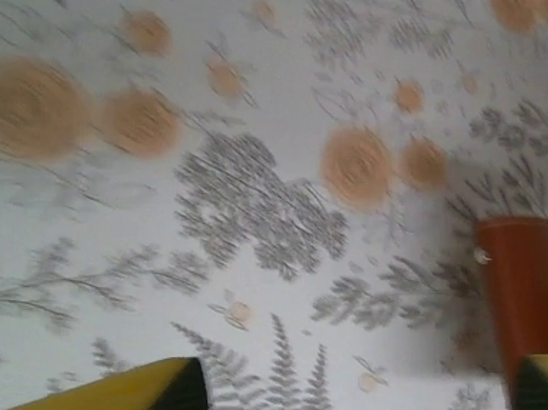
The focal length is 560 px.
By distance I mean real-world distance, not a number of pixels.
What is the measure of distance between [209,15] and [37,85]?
7.9cm

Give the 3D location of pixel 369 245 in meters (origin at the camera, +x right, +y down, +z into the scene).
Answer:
(0.048, 0.020, 0.276)

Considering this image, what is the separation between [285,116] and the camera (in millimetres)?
266

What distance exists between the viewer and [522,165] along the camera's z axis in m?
0.327

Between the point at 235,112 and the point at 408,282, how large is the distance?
0.122 meters

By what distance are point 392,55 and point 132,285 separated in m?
0.177

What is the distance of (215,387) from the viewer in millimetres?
239

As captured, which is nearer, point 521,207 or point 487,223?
point 487,223

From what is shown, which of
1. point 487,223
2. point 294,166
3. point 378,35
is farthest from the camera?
point 378,35

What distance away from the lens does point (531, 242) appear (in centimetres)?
24.5

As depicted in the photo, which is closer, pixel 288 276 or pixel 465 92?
pixel 288 276

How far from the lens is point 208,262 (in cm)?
24.4

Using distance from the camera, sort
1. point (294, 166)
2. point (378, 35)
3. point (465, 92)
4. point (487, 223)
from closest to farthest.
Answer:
point (487, 223), point (294, 166), point (378, 35), point (465, 92)

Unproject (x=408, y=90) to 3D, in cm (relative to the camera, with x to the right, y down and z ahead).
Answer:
(7.4, -6.3, 29.8)

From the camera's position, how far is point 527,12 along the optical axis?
345 mm

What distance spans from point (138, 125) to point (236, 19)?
70 millimetres

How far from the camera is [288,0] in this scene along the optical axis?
0.274 m

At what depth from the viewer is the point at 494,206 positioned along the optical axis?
0.313 metres

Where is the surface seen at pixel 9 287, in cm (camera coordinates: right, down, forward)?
(-9.4, 2.9, 21.4)

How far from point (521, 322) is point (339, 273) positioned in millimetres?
85

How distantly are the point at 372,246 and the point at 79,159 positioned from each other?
0.139m

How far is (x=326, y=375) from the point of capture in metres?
0.259

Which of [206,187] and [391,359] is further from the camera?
[391,359]
